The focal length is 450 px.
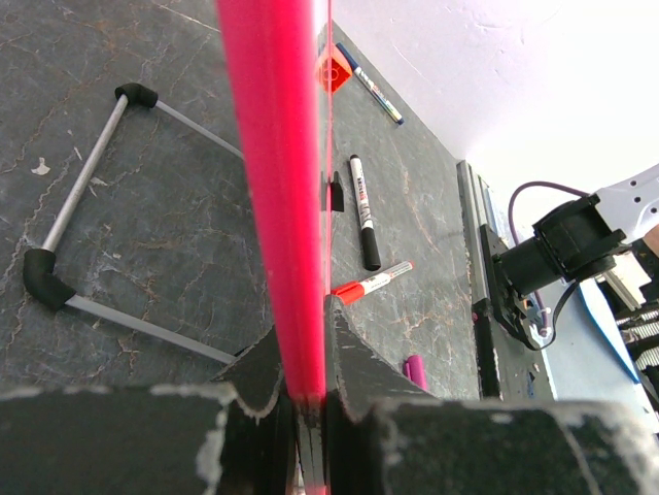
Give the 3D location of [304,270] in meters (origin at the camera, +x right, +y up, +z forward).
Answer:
(-0.003, -0.003, 0.057)

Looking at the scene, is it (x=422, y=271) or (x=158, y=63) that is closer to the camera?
(x=158, y=63)

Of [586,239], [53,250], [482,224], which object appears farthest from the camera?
[482,224]

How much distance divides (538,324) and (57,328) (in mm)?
573

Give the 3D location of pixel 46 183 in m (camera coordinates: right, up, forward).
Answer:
(-0.128, 0.029, 0.198)

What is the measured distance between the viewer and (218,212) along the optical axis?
0.889 ft

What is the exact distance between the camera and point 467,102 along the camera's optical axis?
2.505 feet

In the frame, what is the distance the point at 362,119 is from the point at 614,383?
63.3cm

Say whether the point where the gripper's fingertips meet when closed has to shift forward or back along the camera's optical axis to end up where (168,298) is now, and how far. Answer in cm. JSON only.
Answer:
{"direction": "forward", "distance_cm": 6.5}

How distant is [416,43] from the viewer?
717 millimetres

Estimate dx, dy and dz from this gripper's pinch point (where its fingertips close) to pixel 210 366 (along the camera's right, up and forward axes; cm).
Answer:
(-5.1, -3.8, 6.2)

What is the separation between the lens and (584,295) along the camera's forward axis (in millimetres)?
910

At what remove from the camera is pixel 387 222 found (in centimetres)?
44.5

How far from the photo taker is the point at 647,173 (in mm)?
466

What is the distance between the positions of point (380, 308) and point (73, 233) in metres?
0.224

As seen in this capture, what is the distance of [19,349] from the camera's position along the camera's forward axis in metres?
0.157

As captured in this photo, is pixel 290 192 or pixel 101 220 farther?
pixel 101 220

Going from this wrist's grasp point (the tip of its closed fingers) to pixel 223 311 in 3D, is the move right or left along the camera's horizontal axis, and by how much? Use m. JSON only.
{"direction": "left", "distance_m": 0.050}

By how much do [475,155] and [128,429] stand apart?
85.5 centimetres

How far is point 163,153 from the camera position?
263 mm

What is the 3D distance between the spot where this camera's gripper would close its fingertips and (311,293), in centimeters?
9.0

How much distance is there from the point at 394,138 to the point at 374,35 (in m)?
0.229

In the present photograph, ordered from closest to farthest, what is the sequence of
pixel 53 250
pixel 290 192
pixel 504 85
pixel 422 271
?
pixel 290 192 < pixel 53 250 < pixel 422 271 < pixel 504 85

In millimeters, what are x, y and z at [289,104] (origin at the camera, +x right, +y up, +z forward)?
(-4, 14, 44)

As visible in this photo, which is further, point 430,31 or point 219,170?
point 430,31

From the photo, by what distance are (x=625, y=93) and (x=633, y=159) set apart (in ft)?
0.414

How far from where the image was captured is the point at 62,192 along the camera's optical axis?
0.201 meters
